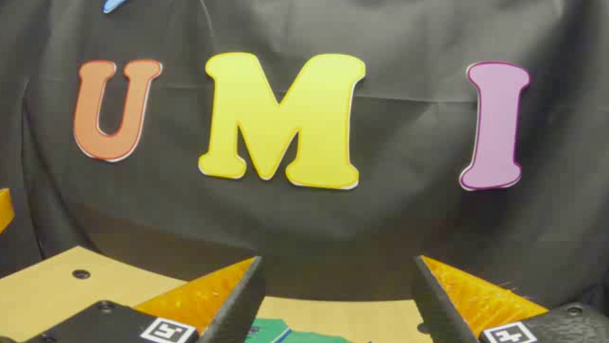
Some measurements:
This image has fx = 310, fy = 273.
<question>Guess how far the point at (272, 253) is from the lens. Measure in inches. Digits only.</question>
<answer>25.9</answer>
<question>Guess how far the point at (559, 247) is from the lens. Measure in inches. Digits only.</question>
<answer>20.4</answer>
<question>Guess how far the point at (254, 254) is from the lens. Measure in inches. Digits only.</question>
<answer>26.0</answer>
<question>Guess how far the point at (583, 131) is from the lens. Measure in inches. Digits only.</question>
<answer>18.8</answer>
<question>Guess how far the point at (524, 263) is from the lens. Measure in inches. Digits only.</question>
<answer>22.3</answer>
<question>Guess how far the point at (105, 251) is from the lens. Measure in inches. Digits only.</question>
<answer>28.5</answer>
